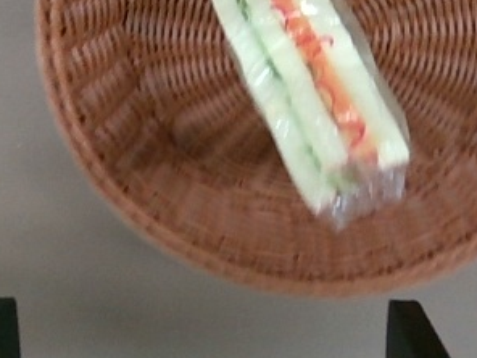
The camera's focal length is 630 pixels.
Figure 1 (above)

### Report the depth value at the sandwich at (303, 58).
26.7 centimeters

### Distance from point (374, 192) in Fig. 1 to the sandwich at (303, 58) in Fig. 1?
6.4 centimeters

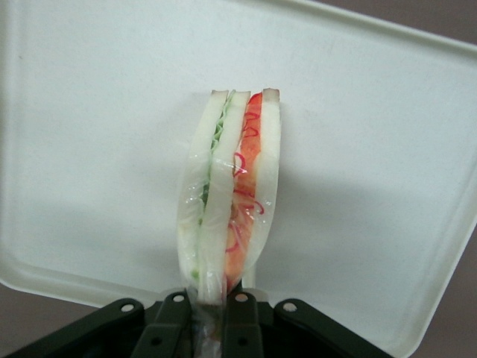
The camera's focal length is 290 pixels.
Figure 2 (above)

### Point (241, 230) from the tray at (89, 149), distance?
15.7 centimeters

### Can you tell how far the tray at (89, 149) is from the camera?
22.1 centimeters

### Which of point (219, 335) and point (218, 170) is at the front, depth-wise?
point (219, 335)

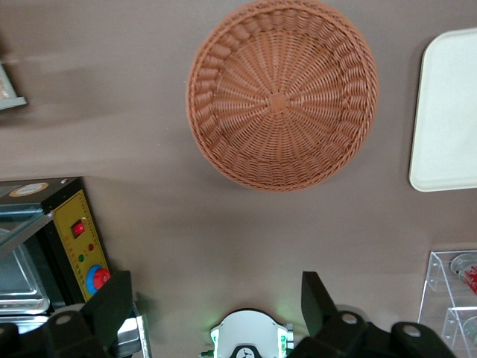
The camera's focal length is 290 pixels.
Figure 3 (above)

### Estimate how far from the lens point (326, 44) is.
43.9 centimeters

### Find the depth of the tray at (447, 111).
48.4 centimeters

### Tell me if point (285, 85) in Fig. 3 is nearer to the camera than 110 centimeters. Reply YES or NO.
YES

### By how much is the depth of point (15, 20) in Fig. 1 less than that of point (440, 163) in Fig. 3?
15.6 centimeters

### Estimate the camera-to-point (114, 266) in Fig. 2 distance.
24.5 centimeters

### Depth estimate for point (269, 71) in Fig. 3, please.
46.9 centimeters

